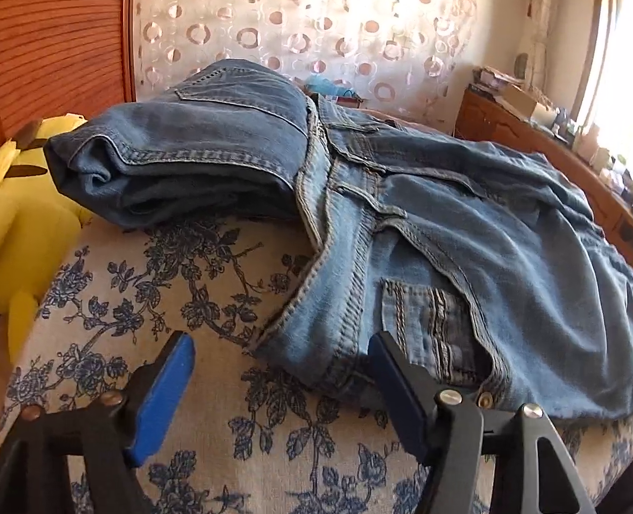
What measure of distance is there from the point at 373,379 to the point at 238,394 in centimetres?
5.8

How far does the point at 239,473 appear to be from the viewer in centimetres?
9.4

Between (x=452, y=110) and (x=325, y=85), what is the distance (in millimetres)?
996

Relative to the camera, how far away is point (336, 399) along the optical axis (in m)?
0.127

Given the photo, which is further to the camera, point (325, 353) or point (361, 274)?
point (361, 274)

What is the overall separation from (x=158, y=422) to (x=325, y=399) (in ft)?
0.250

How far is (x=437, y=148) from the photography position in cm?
28.5

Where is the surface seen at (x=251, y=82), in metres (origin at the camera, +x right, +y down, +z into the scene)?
(-0.056, -0.161, 0.245)

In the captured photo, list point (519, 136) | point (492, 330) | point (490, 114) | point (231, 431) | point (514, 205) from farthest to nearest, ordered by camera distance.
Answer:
point (490, 114)
point (519, 136)
point (514, 205)
point (492, 330)
point (231, 431)

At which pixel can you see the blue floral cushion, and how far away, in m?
(197, 284), 0.157 m

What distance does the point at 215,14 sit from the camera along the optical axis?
1.367 m

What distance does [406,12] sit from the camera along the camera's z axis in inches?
57.19

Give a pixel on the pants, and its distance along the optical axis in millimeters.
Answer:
(460, 244), 195 millimeters

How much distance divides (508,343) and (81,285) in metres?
0.251

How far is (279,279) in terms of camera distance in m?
0.171

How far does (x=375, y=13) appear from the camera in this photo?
4.839 feet

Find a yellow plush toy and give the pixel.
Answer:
(8, 234)

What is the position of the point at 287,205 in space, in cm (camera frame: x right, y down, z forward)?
(-1.7, -3.1, 17.9)

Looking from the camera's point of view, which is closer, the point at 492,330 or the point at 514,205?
the point at 492,330

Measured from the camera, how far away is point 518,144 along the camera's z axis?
144.8cm
